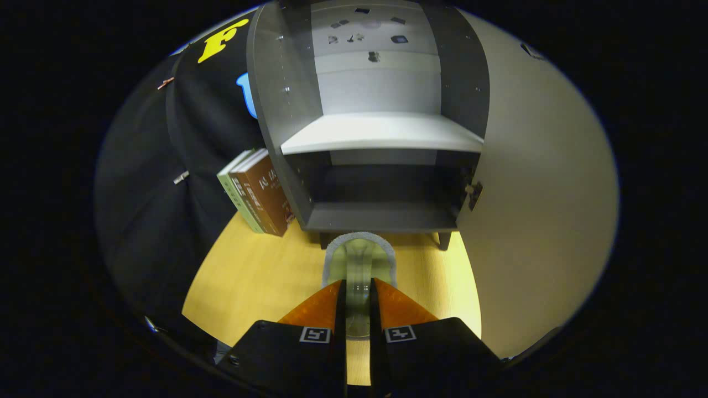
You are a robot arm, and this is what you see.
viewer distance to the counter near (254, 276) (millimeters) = 407
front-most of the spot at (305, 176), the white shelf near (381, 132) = white shelf near (381, 132)
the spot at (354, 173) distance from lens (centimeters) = 53.9
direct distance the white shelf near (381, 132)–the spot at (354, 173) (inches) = 10.6
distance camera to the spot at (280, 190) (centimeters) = 49.2
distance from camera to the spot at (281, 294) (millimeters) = 367
